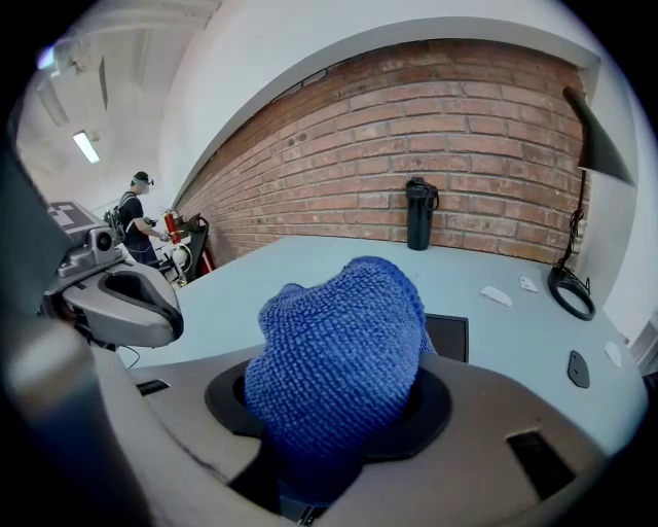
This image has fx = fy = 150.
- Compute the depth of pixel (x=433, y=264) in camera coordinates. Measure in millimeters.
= 361
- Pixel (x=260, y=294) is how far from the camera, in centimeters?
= 34
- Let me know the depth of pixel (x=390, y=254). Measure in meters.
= 0.44
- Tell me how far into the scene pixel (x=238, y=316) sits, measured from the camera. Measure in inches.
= 11
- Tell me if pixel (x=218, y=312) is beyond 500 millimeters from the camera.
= no
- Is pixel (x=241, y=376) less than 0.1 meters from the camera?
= yes
